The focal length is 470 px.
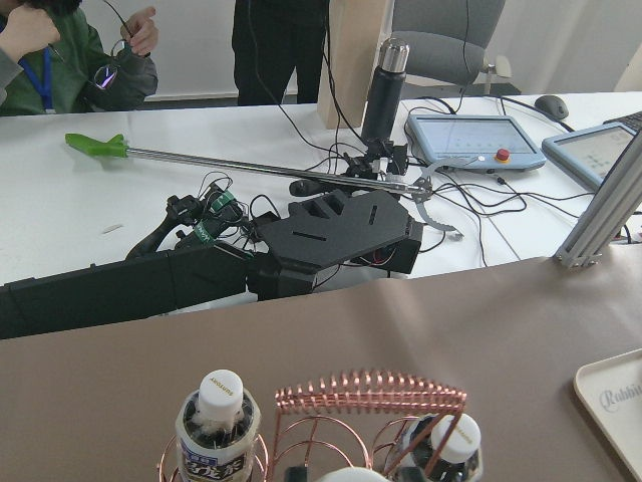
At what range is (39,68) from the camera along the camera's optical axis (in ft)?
3.71

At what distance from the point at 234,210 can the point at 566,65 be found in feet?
8.01

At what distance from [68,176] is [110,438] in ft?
2.02

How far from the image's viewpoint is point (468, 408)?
56.8cm

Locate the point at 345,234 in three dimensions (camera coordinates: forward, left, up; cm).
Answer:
(71.8, -3.7, 1.4)

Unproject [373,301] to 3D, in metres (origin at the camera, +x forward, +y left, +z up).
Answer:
(0.661, -0.074, -0.082)

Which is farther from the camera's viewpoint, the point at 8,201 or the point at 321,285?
the point at 8,201

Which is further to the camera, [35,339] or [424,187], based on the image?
[424,187]

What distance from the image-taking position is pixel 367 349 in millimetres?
607

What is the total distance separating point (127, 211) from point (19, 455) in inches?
19.49

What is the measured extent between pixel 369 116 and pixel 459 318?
585 mm

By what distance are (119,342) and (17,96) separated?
85.2 centimetres

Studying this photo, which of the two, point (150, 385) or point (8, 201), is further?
point (8, 201)

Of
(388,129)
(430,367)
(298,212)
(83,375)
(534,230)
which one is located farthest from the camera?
(388,129)

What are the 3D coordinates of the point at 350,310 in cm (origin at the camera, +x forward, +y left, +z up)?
(64.6, -4.0, -9.3)

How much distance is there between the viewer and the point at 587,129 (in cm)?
124.4

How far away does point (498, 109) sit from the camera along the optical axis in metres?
1.31

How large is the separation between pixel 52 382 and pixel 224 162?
1.758ft

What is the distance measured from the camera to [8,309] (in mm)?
569

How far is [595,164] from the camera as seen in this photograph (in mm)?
1141

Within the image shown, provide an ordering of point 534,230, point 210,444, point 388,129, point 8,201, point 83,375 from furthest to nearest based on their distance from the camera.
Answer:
point 388,129, point 534,230, point 8,201, point 83,375, point 210,444

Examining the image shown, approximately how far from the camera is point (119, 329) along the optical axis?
585 millimetres

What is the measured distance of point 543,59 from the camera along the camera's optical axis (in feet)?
8.32
